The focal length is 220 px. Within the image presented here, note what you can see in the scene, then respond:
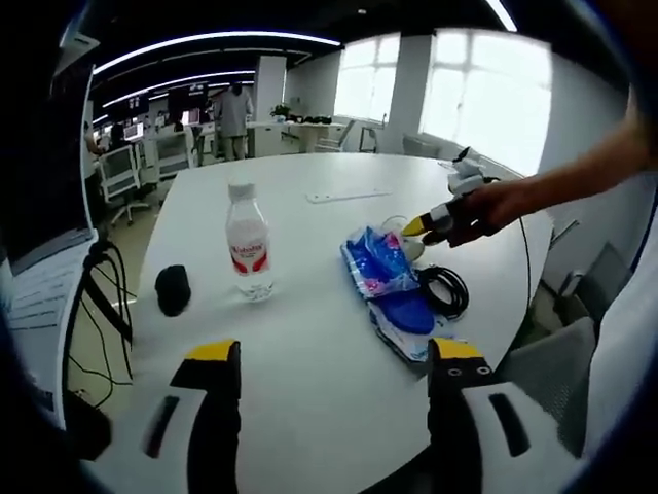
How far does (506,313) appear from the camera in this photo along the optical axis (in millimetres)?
319

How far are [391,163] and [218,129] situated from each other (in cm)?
237.5

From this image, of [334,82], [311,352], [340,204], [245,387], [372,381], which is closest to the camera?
[245,387]

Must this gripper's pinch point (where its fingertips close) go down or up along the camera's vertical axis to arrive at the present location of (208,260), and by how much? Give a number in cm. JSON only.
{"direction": "up", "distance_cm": 2.3}

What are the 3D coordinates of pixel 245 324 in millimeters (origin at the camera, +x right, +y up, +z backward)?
(-125, -109, -272)

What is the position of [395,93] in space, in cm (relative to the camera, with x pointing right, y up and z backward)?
(96.9, 244.4, -272.9)

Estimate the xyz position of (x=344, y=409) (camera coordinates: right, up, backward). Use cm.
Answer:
(1.2, -18.4, -19.5)

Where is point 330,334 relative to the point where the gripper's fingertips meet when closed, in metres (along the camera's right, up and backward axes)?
(-0.003, -0.069, -0.153)

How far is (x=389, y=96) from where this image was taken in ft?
9.721

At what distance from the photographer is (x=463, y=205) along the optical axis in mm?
314

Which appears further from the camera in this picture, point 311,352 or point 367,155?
point 367,155

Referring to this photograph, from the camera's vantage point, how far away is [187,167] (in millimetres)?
2006

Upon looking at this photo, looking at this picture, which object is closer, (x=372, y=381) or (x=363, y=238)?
(x=372, y=381)

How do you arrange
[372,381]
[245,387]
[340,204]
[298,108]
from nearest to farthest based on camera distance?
[245,387] → [372,381] → [340,204] → [298,108]

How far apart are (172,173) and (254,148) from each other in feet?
4.321

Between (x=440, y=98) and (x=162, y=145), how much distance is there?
3572 mm

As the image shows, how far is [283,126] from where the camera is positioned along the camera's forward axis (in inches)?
114.58

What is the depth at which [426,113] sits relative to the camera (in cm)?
248.0

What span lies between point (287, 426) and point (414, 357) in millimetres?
172

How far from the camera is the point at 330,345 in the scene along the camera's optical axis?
0.866 feet

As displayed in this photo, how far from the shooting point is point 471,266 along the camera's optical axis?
0.435 meters

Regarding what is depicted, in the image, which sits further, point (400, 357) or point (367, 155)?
point (367, 155)

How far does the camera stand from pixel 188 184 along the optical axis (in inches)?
26.17

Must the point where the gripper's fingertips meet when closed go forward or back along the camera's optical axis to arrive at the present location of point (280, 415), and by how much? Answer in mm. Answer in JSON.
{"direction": "forward", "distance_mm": 56}

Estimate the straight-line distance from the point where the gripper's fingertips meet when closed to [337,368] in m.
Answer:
0.151

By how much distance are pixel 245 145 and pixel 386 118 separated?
2261 millimetres

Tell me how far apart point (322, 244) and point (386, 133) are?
5.274 feet
